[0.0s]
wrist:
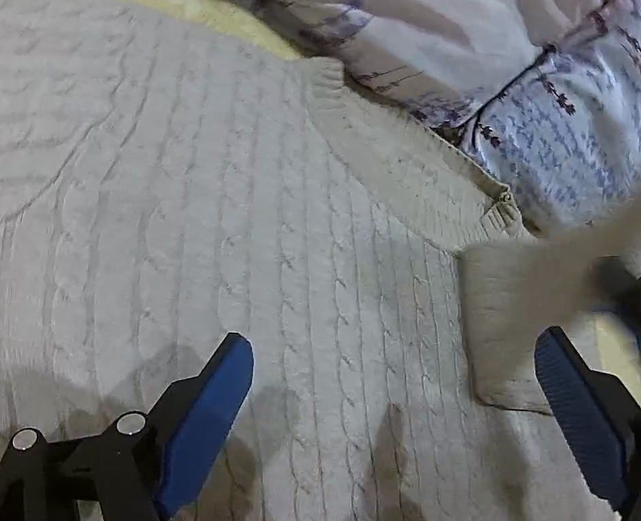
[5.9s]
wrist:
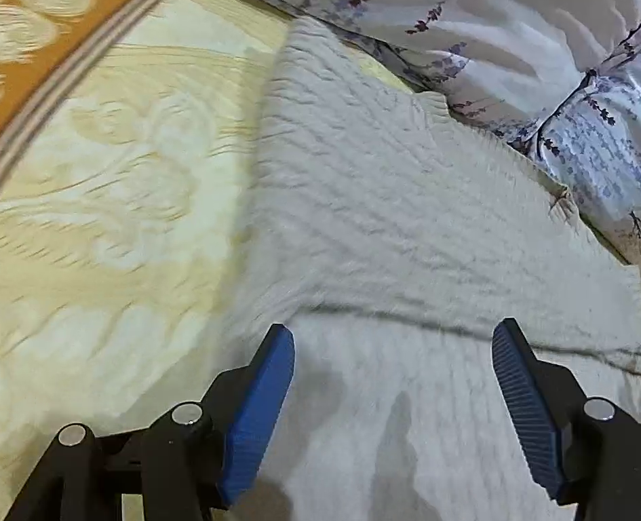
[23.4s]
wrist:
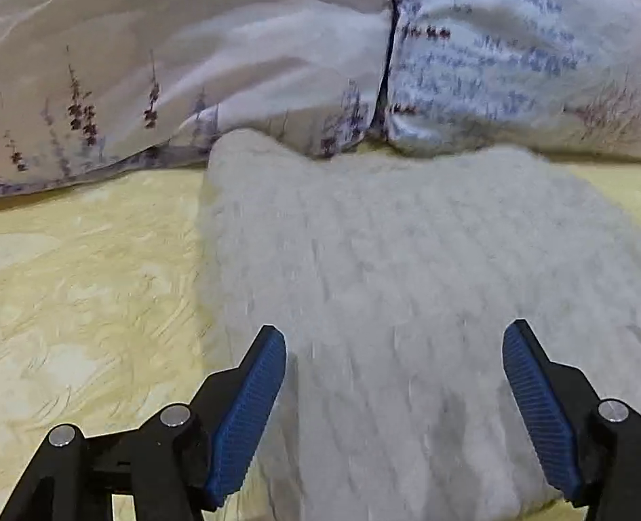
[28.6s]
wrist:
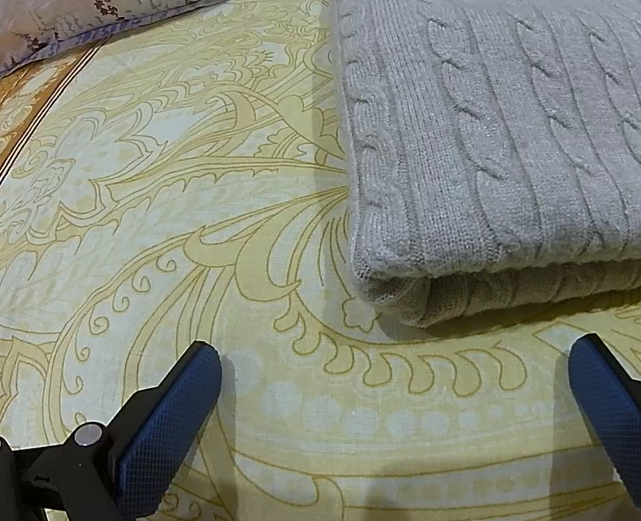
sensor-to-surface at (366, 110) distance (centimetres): 11
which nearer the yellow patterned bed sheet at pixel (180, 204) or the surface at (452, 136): surface at (452, 136)
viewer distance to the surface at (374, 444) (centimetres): 10
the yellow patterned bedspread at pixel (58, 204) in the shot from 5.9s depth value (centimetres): 13
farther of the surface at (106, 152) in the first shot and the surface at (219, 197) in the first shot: surface at (219, 197) in the first shot
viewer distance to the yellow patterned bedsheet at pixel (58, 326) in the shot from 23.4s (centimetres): 19
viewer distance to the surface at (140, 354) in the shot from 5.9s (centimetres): 13
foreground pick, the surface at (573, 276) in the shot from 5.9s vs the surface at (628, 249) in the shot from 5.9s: surface at (573, 276) in the shot from 5.9s
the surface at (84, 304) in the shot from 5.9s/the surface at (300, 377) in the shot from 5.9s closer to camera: surface at (84, 304) in the shot from 5.9s
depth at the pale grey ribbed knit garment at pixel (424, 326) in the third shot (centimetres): 15
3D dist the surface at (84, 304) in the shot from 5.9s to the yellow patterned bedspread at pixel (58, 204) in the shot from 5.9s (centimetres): 4
